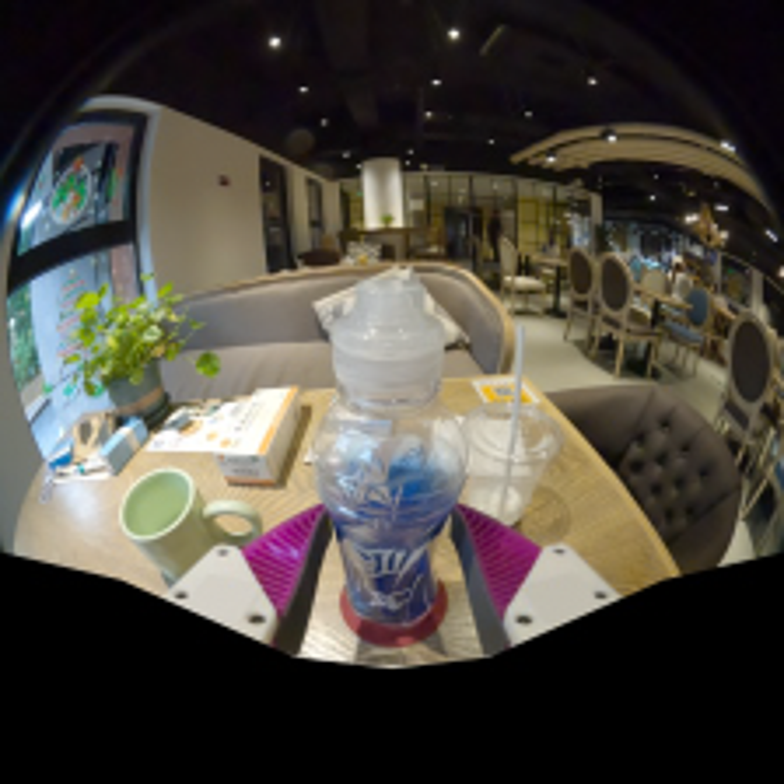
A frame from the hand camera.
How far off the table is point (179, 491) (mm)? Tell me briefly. It's 51 millimetres up.
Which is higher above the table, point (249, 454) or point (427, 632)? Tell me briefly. Point (249, 454) is higher.
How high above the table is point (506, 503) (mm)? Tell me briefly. It's 43 millimetres up.
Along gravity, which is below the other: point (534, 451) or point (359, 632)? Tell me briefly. It's point (359, 632).
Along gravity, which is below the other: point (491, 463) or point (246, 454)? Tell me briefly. Point (246, 454) is lower.
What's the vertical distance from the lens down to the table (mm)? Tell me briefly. It's 257 millimetres up.
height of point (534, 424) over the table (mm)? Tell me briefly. Its height is 107 millimetres.
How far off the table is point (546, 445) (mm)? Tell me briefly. Its height is 103 millimetres.
